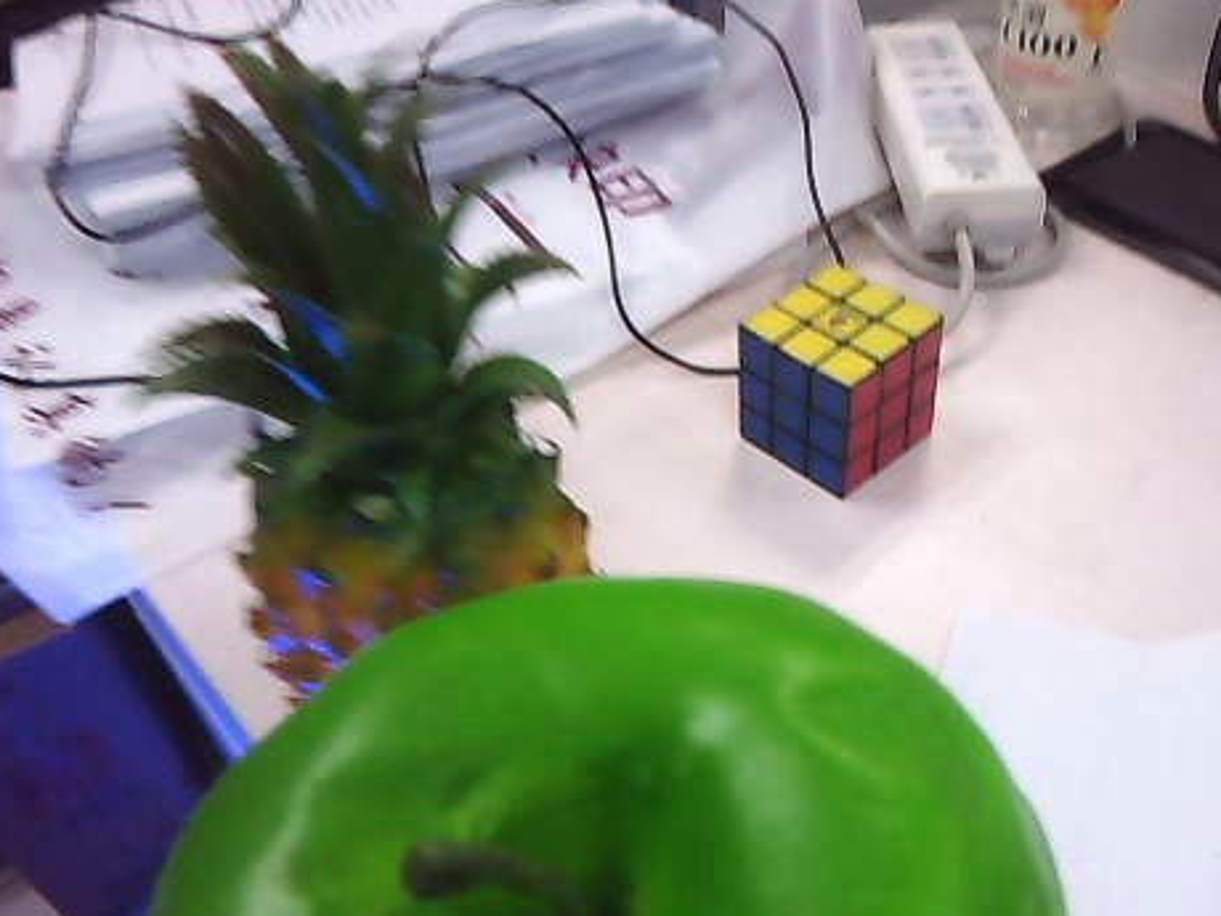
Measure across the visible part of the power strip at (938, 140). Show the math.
Actual size ≈ 6.2 cm
Edges: (889, 156), (1008, 119)
Size in the image = √((1008 − 889)² + (156 − 119)²) = 125 px
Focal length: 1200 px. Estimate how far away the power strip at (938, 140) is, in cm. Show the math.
Distance = focal length × actual size / size in the image = 1200 × 6.2 / 125 = 59.5 cm
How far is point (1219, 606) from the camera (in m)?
0.43
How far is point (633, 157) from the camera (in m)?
0.59
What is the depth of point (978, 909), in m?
0.08
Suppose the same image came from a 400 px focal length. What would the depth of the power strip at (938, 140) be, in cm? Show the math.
Distance = focal length × actual size / size in the image = 400 × 6.2 / 125 = 19.8 cm
